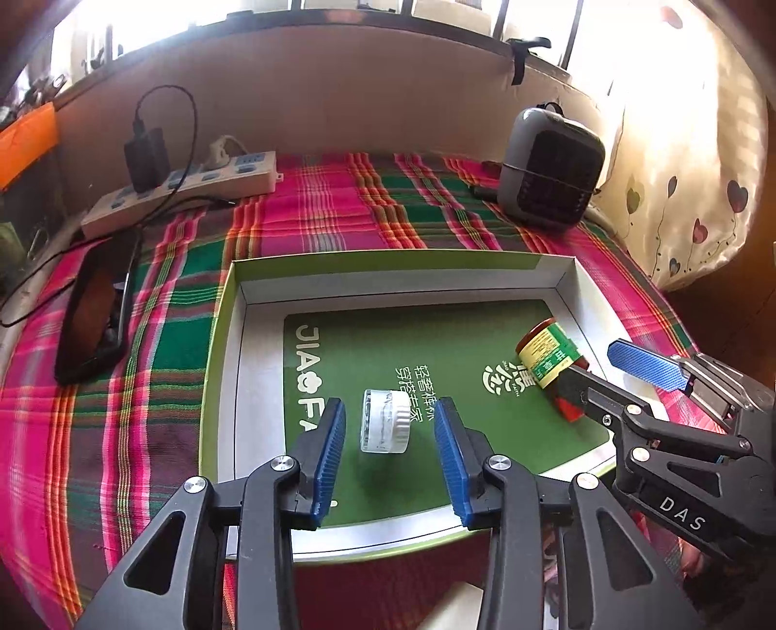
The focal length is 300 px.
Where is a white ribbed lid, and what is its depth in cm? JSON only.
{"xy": [386, 422], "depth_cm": 11.1}
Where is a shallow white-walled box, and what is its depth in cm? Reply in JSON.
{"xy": [388, 286], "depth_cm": 18.3}
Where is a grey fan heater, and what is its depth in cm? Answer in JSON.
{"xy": [553, 170], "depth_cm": 24.2}
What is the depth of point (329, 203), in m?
0.264
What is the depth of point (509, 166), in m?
0.257
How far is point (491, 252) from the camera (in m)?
0.181
